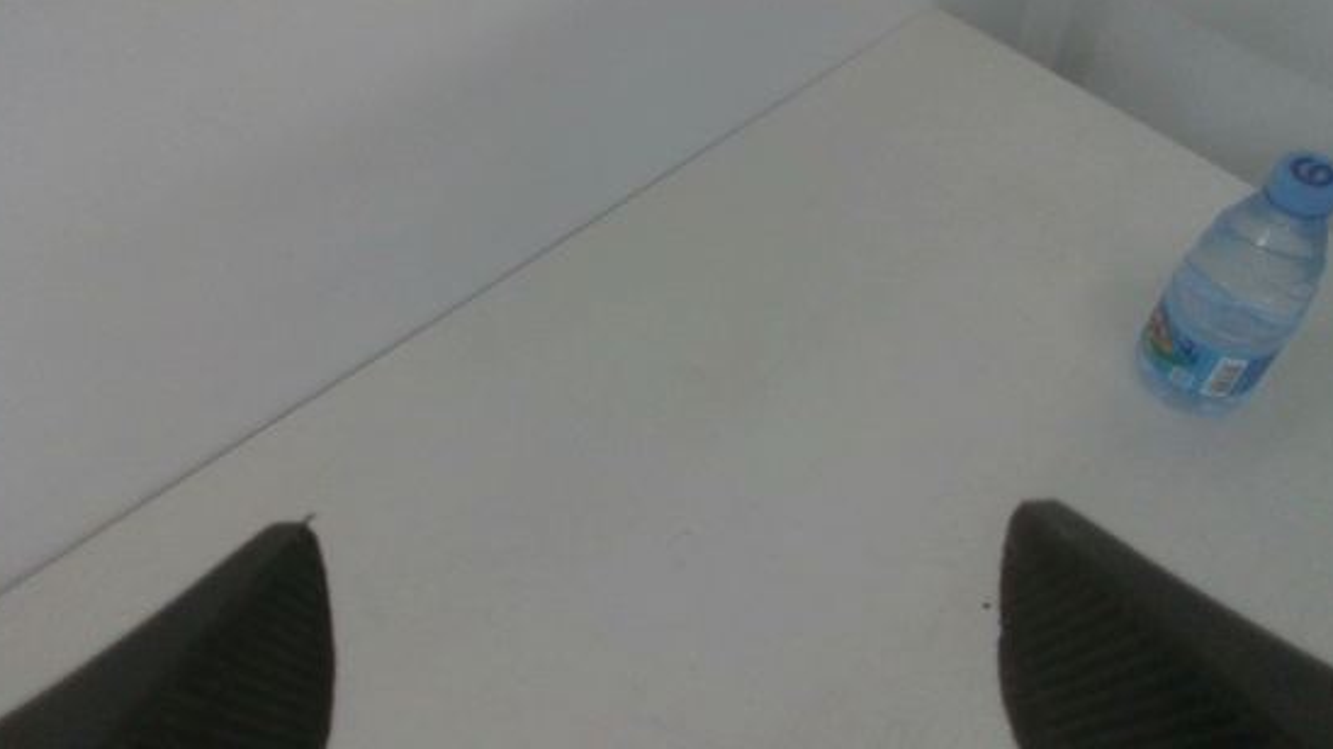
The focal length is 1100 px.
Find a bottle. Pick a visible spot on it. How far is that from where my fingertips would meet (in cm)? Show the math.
Where the fingertips would meet: at (663, 599), depth: about 11.9 cm
Bottle: at (1229, 310), depth: about 53.8 cm
Ahead = object depth - fingertip depth = 53.8 - 11.9 = 41.9 cm
Right of the fingertips: about 28.8 cm
Down from the fingertips: about -3.2 cm
Total distance = sqrt(ahead^2 + right^2 + down^2) = sqrt(41.9^2 + 28.8^2 + (-3.2)^2) = 50.9 cm
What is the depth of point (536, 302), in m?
0.713
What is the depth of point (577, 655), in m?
0.563
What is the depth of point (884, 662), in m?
0.547
